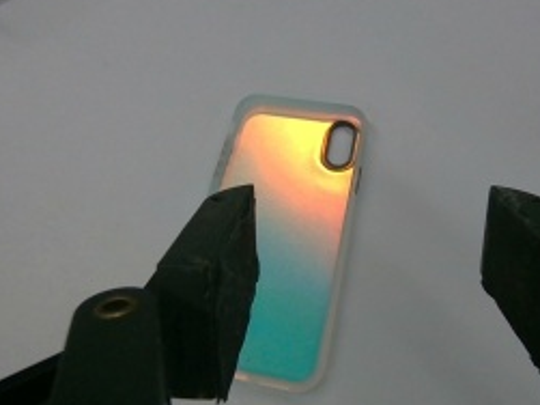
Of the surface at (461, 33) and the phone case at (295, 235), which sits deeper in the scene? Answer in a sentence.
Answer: That would be the surface at (461, 33).
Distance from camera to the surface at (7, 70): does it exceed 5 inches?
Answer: Yes.
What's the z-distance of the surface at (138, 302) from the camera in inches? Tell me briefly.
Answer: 2.7 inches.
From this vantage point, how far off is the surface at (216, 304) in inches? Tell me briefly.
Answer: 2.8 inches.
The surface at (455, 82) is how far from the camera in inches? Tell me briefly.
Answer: 10.3 inches or so.
